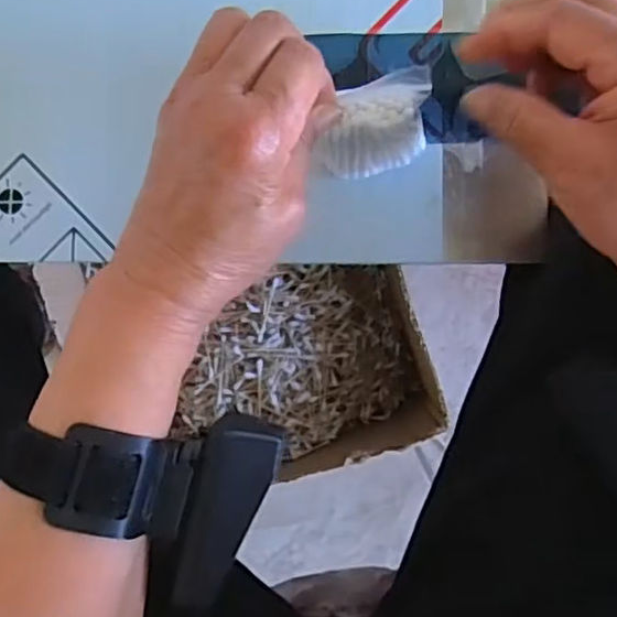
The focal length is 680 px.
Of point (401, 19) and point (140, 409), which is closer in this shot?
point (140, 409)

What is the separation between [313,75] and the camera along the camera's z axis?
25.3 centimetres

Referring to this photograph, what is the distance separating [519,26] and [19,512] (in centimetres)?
25.7

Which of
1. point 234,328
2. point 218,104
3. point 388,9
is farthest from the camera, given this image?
point 234,328

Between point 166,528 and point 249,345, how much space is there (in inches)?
18.26

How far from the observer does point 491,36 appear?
10.49 inches

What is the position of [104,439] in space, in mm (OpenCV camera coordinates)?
(-73, 46, 248)

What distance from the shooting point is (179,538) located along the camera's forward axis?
0.881 ft

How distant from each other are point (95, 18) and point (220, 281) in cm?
20.1

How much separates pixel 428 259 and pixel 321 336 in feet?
1.272

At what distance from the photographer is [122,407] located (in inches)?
9.91

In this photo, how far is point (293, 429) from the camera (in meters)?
0.741

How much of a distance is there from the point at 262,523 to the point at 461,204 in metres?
0.594

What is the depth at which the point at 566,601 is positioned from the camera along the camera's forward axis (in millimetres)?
317

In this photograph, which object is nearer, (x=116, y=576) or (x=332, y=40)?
(x=116, y=576)

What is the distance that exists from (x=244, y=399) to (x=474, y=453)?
15.95 inches

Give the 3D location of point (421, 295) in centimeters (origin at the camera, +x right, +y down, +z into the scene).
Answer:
(13.7, -1.7, 84.4)

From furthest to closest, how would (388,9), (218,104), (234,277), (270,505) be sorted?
1. (270,505)
2. (388,9)
3. (234,277)
4. (218,104)

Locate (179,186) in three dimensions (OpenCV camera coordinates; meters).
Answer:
(-0.049, -0.046, 0.254)

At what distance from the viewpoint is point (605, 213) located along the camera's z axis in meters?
0.253

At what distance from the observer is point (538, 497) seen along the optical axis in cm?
33.3

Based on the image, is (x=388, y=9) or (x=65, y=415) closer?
(x=65, y=415)

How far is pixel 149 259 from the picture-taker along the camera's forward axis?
0.261 metres
